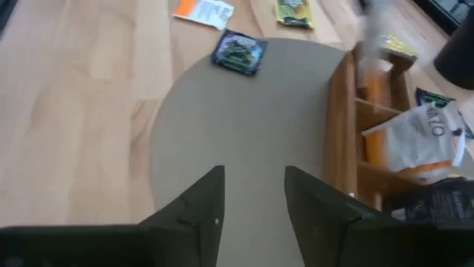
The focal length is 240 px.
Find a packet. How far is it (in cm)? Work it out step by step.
Pixel: (238, 54)
Edges: (217, 45), (261, 59)
Apparent size = √((261 - 217)² + (59 - 45)²) = 46 px
Actual size ≈ 6.3 cm
Depth = focal length × actual size / apparent size = 240 × 6.3 / 46 = 32.9 cm
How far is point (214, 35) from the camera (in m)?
0.348
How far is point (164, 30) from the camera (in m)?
0.338
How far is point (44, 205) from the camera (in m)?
0.194
